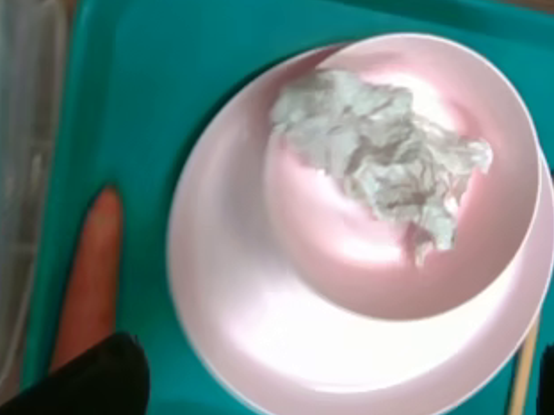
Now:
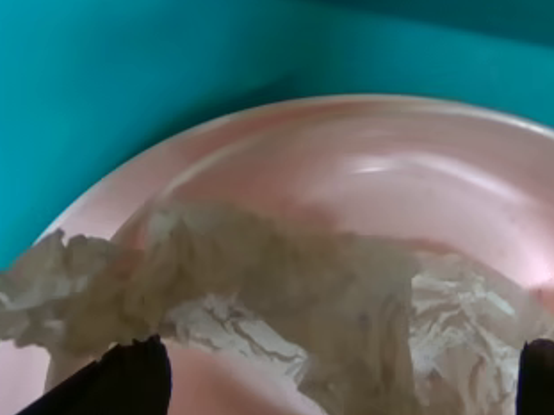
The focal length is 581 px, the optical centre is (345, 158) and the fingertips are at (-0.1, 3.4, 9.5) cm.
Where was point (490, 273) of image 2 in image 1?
[430, 121]
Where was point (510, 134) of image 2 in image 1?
[442, 49]
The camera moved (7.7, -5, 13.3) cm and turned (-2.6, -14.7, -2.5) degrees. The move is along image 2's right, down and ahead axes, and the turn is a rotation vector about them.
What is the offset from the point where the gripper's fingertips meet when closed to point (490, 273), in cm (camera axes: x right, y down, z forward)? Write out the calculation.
Match in image 1: (430, 121)
Lens distortion: small
With the camera's turn undone = (430, 121) rotated by (2.6, 14.7, 2.5) degrees = (595, 98)
Parallax in y = 98 − 273 = -175 px
Pixels from centre = 98 − 158 = -60 px
Depth = (focal length × move down − pixels from centre × move ahead) ÷ parallax = (581 × (-5) − (-60) × 13.3) ÷ (-175) = (-2905 − (-798)) ÷ (-175) = -2107 ÷ (-175) = 12.0 cm
Right of the camera = (x − centre x) × depth ÷ focal length = (490 − 345) × 12.0 ÷ 581 = 3.0 cm
Down from the camera = (y − centre y) × depth ÷ focal length = (273 − 158) × 12.0 ÷ 581 = 2.4 cm
Offset = (right, down, depth) − fingertips = (3.0, 2.4, 12.0) − (-0.1, 3.4, 9.5) = (3.1, -1.0, 2.5) cm
Would the fingertips close on that exact spot? no
